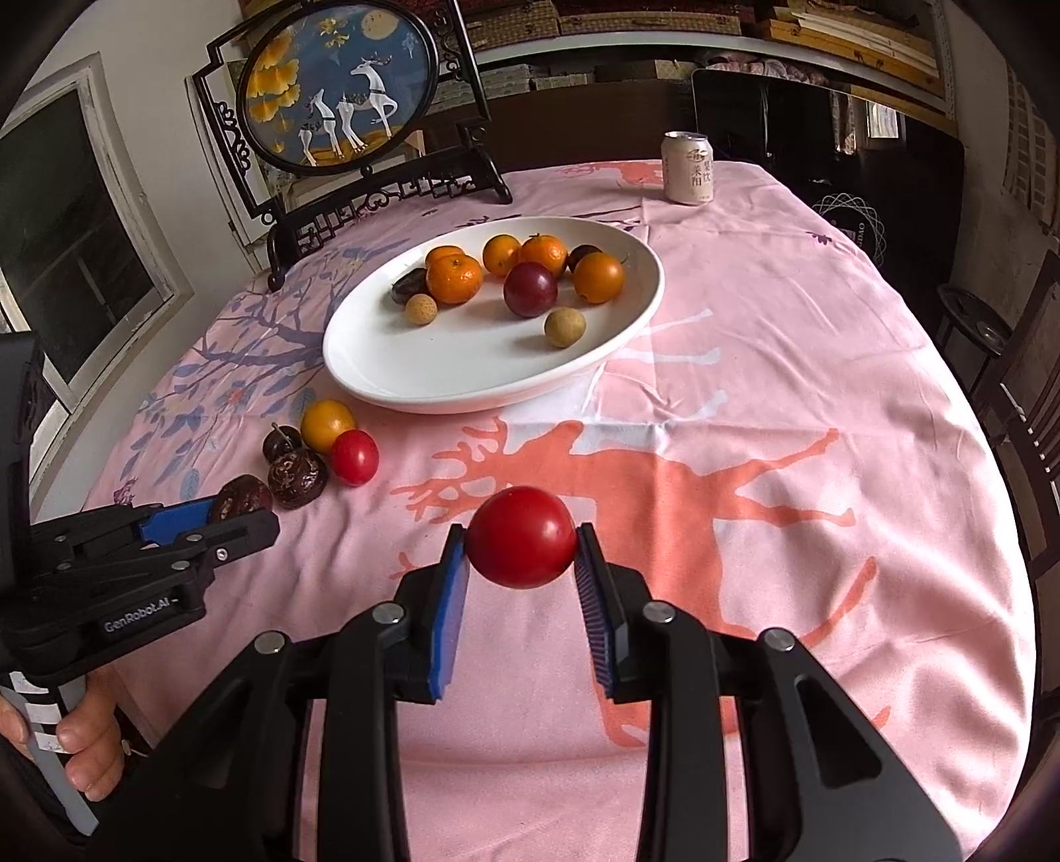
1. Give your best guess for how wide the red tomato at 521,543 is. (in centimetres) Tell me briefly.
3.0 cm or so.
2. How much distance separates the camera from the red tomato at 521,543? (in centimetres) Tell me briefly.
Its depth is about 10.3 cm.
